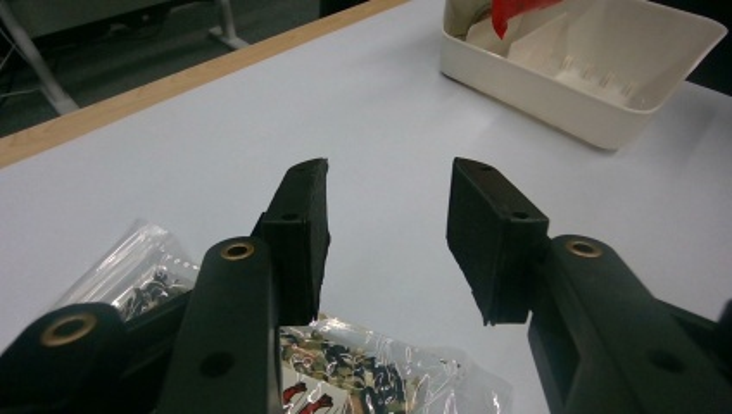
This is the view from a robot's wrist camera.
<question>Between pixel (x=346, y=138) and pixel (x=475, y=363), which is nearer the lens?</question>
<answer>pixel (x=475, y=363)</answer>
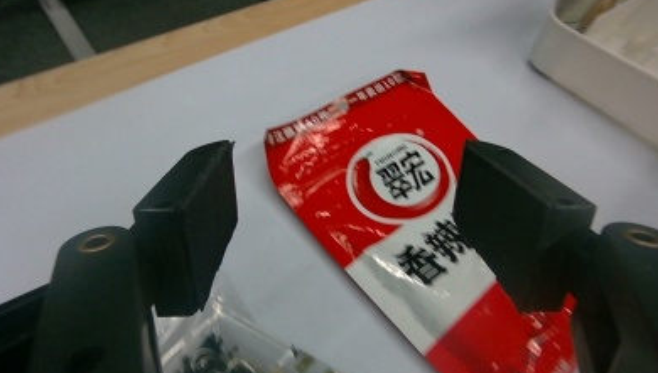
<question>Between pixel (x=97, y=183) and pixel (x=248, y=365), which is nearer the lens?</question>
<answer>pixel (x=248, y=365)</answer>
